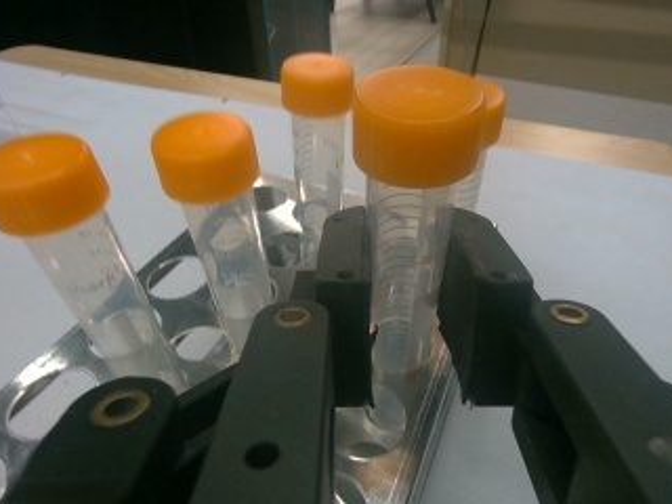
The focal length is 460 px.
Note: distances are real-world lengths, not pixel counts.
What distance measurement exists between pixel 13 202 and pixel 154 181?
10.12 inches

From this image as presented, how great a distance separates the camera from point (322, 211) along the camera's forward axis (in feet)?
0.51

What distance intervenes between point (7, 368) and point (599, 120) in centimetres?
218.5

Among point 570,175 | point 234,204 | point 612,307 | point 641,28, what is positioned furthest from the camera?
point 641,28

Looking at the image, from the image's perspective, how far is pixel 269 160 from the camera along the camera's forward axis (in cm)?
34.6

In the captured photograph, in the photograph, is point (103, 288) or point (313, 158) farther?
point (313, 158)

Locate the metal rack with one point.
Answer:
[53, 410]

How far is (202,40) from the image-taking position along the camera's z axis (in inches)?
57.18

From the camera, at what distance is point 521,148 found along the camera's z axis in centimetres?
38.5

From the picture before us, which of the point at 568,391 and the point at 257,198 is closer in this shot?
the point at 568,391

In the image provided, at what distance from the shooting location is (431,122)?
0.205 feet

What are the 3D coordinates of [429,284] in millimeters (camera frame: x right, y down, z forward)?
(18, 6, 88)

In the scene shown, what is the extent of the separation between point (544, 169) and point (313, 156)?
24.0 cm

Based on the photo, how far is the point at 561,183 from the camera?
30.5cm

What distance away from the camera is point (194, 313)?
13.2cm

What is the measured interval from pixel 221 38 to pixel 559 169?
1397 mm

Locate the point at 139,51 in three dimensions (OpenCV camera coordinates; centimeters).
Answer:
(-60.4, -62.1, 145.6)

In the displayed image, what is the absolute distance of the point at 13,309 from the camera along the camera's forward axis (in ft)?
0.79
